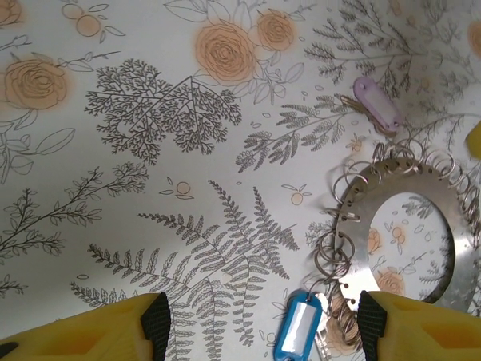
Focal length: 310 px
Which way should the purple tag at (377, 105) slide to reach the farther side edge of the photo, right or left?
left
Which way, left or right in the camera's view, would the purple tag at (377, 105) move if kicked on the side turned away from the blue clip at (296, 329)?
left
